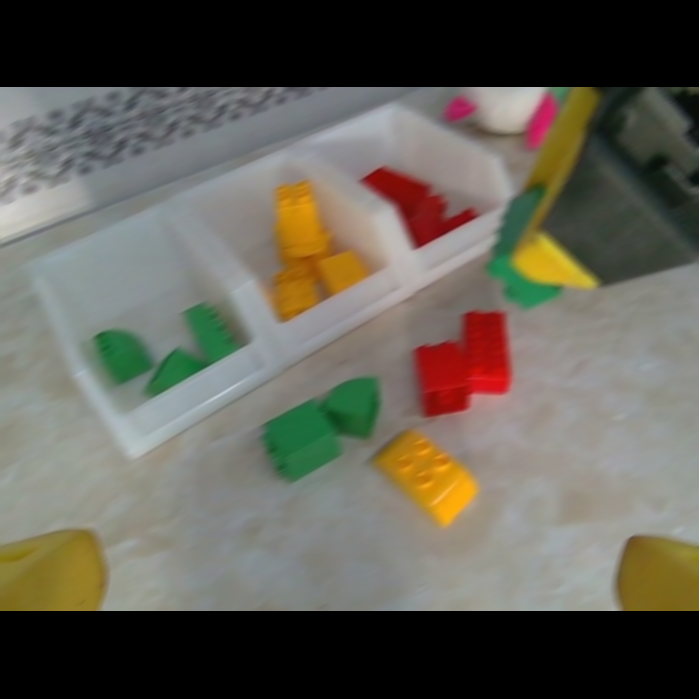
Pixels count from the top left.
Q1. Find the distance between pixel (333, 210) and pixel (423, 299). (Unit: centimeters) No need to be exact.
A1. approximately 11 centimeters

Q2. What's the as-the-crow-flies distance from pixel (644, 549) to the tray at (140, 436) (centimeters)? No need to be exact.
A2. approximately 31 centimeters

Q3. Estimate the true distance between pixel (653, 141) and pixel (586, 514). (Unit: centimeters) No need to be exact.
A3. approximately 22 centimeters

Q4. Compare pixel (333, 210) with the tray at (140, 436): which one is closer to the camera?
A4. the tray at (140, 436)

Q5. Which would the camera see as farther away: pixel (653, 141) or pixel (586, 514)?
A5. pixel (586, 514)

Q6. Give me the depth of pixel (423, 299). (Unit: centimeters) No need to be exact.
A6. approximately 44 centimeters

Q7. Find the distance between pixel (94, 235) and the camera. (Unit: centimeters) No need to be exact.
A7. approximately 42 centimeters

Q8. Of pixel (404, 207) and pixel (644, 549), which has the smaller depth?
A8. pixel (644, 549)

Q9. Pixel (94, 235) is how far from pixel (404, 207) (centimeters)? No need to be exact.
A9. approximately 27 centimeters

